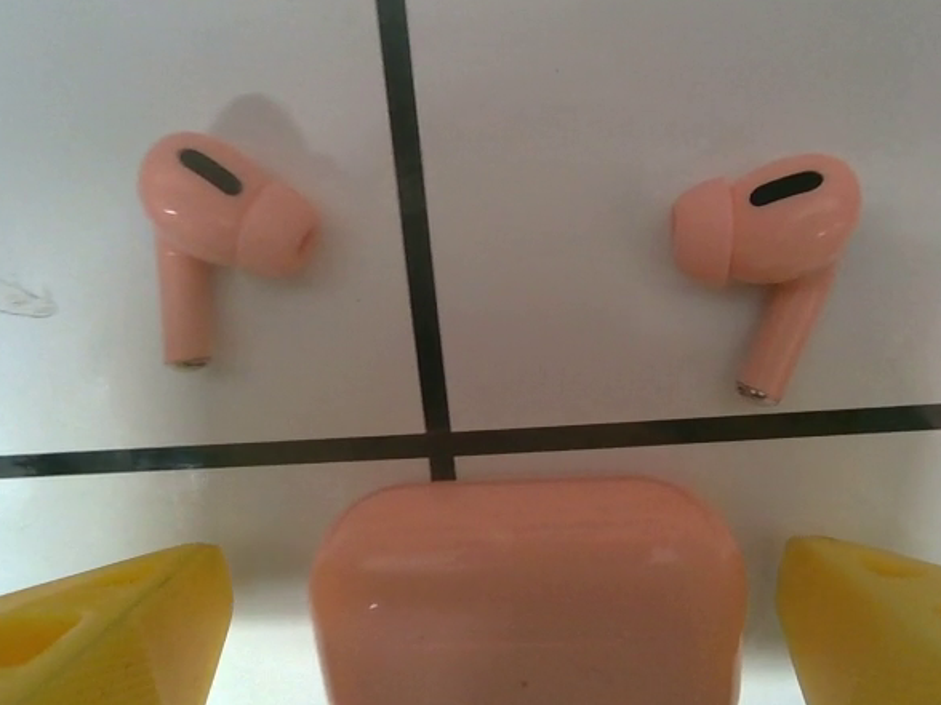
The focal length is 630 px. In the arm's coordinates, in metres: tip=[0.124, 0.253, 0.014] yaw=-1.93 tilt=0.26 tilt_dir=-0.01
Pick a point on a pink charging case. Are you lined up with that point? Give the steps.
Pink charging case: pixel (530, 598)
Spot straight below the gripper: (501, 573)
Error right in the picture ≈ 0.004 m
Error up in the picture ≈ 0.006 m (measured parallel to the ground, though from here the point appears below the landing spot)
Picture right, in the arm's axes = (cos(yaw), sin(yaw)) = (cos(-1.93), sin(-1.93)) = (-0.352, -0.936)
Picture up, in the arm's axes = (-sin(yaw), cos(yaw)) = (0.936, -0.352)
Move = error right × picture right + error up × picture up = 0.004 × (-0.352, -0.936) + 0.006 × (0.936, -0.352) = (0.004, -0.006) m
New position = tip + move = (0.124, 0.253) + (0.004, -0.006) = (0.128, 0.247) m
Length of the move = √(0.004² + (-0.006)²) = 0.007 m
Lined up (within 0.02 m)? 0.007 < 0.02, so yes
